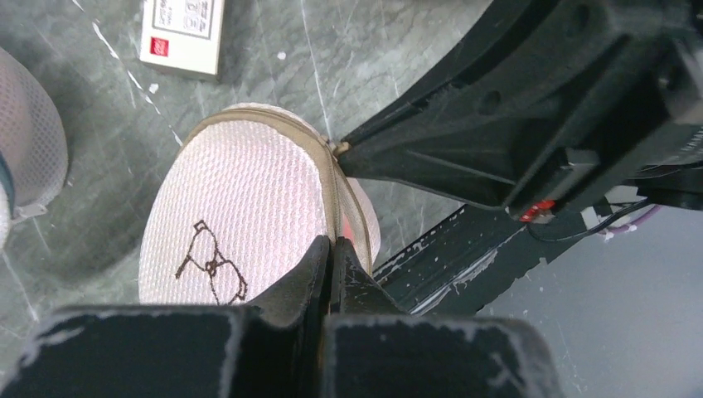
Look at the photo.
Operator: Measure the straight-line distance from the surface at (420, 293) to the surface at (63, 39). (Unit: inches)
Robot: 15.5 inches
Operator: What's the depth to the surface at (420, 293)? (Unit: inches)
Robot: 15.2 inches
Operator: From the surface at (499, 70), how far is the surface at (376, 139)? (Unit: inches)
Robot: 2.2 inches
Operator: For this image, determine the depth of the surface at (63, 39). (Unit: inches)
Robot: 11.1 inches
